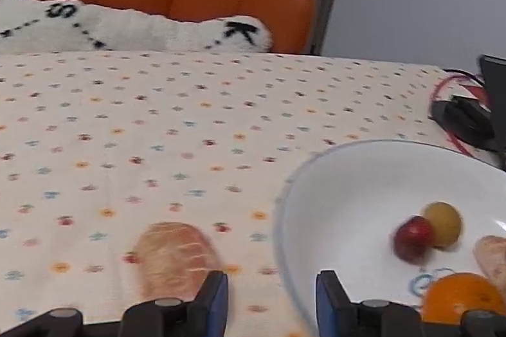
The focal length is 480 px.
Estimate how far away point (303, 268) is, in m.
0.214
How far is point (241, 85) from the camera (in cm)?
41.6
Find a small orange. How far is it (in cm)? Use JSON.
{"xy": [456, 294], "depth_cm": 19.7}
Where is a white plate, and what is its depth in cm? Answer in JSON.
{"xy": [341, 204], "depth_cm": 26.8}
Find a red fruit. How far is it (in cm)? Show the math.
Position in the image: (413, 239)
Edge pixels: (400, 258), (426, 219)
Size in pixels = sqrt((426 - 400)^2 + (258 - 219)^2) = 47 px
True size ≈ 2.6 cm
Distance = focal length * true size / size in pixels = 480 * 2.6 / 47 = 26.6 cm
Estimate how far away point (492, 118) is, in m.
0.378
